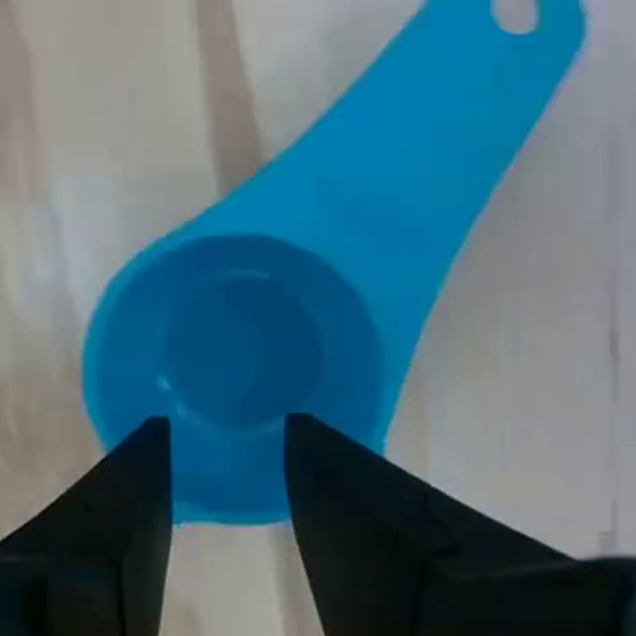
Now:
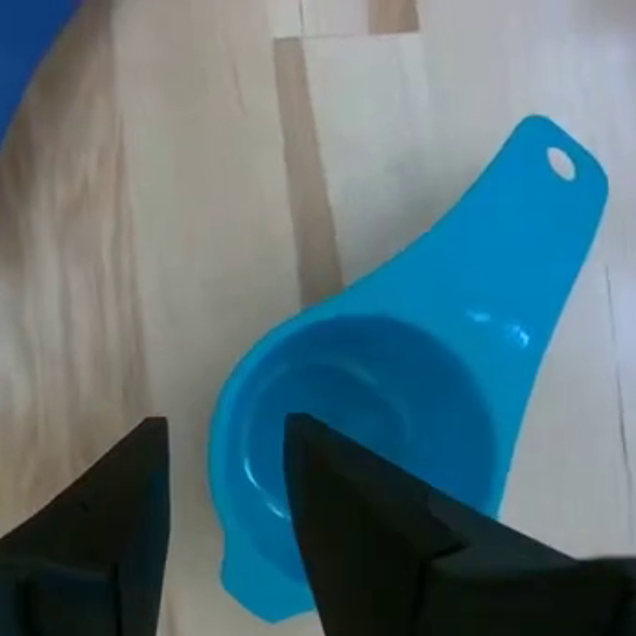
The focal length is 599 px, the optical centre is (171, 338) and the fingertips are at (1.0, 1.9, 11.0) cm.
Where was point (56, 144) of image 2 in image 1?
out of view
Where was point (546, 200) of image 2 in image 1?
[483, 64]
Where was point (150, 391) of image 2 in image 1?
[74, 300]
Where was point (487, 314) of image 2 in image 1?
[385, 221]
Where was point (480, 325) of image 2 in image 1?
[374, 234]
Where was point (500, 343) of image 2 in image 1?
[398, 254]
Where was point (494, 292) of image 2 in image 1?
[396, 193]
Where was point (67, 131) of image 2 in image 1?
out of view
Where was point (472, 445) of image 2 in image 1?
[367, 363]
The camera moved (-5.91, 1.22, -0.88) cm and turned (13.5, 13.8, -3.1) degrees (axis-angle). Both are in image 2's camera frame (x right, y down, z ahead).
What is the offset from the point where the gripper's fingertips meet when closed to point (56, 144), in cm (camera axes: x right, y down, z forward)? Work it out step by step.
Match in image 1: out of view, so can't triangulate
Depth ≈ 16.2 cm
Right of the camera = (x − centre x) × depth ÷ focal length = (56 − 171) × 16.2 ÷ 599 = -3.1 cm
Down from the camera = (y − centre y) × depth ÷ focal length = (144 − 338) × 16.2 ÷ 599 = -5.2 cm
Offset = (right, down, depth) − fingertips = (-3.1, -5.2, 16.2) − (1.0, 1.9, 11.0) = (-4.1, -7.1, 5.2) cm
Between the fingers? no
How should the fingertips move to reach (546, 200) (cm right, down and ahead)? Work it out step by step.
Match in image 1: (483, 64)
Lens distortion: small
Corrected for the turn = (483, 64) rotated by (-13.5, -13.8, 3.1) degrees = (311, 247)
Shift in x = 311 − 546 = -235 px
Pixels from centre = 311 − 171 = 140 px
Depth = (focal length × move right − pixels from centre × move ahead) ÷ shift = (599 × (-5.91) − 140 × (-0.88)) ÷ (-235) = (-3540.09 − (-123.2)) ÷ (-235) = -3416.89 ÷ (-235) = 14.5 cm
Right of the camera = (x − centre x) × depth ÷ focal length = (546 − 171) × 14.5 ÷ 599 = 9.1 cm
Down from the camera = (y − centre y) × depth ÷ focal length = (200 − 338) × 14.5 ÷ 599 = -3.3 cm
Offset = (right, down, depth) − fingertips = (9.1, -3.3, 14.5) − (1.0, 1.9, 11.0) = (8.1, -5.2, 3.5) cm
Between the fingers? no
